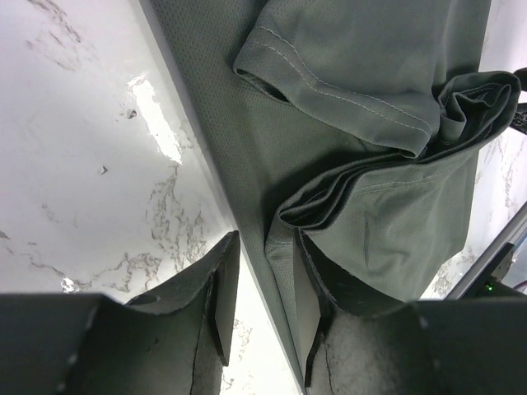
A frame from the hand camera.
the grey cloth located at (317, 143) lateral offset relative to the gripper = 2.7cm to the right.
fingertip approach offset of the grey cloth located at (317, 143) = 4.9cm.
